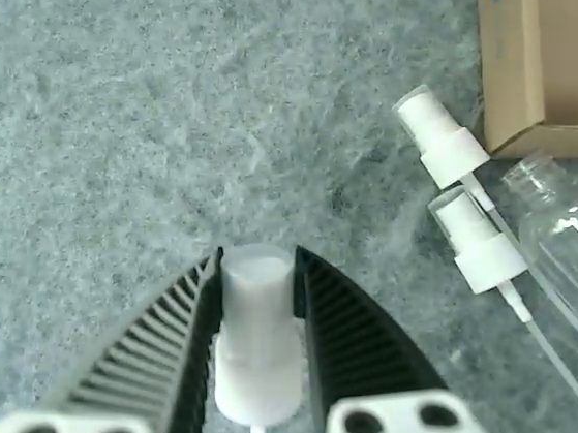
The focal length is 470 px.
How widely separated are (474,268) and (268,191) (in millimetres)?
89

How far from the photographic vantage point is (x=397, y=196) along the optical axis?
0.649ft

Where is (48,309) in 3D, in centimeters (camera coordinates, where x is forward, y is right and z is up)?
(21.5, -11.1, -4.3)

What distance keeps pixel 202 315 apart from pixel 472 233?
0.120m

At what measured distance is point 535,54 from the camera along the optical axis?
15.5 centimetres

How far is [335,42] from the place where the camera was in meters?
0.208

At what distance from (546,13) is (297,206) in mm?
132

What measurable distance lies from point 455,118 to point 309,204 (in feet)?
0.233

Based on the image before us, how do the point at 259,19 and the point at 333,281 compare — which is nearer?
the point at 333,281

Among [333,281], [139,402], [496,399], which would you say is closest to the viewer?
[139,402]

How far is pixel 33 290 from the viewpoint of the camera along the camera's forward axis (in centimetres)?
21.7

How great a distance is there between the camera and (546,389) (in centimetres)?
18.4

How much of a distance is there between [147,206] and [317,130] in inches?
3.33

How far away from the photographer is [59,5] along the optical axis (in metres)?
0.230

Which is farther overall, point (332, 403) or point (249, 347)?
point (249, 347)

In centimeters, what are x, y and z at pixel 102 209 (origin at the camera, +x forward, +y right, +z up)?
(21.6, -8.6, 0.3)

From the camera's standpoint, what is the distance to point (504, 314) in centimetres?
18.8

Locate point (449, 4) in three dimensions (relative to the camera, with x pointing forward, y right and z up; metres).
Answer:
(0.203, 0.069, 0.092)

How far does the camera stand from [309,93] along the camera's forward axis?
207 millimetres

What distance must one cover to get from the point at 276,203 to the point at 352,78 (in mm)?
64

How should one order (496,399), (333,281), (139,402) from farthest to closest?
(496,399) → (333,281) → (139,402)

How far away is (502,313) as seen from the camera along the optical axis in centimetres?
18.8

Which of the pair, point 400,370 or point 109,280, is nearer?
point 400,370
